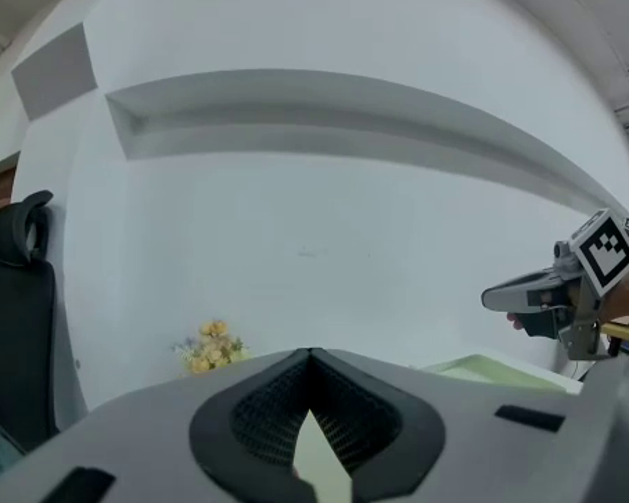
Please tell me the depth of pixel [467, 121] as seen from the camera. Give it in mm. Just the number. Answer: 533
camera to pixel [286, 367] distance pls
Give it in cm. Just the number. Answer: 8.8
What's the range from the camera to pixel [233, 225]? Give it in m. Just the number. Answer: 0.550
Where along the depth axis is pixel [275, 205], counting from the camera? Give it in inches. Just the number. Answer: 22.2
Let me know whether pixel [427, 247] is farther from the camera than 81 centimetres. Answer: No
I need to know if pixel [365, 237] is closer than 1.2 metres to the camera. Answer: Yes
